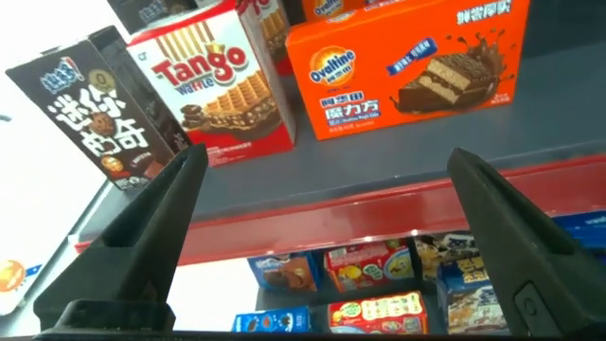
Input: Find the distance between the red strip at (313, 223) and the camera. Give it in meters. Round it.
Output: Approx. 0.25 m
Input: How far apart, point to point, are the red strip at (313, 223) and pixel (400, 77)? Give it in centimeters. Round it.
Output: Approx. 14 cm
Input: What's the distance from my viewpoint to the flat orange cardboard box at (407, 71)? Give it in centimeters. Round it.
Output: Approx. 25 cm
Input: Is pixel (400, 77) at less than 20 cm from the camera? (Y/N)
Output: N
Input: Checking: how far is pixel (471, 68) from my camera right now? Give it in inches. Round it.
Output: Approx. 9 in
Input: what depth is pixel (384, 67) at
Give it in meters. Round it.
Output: Approx. 0.25 m
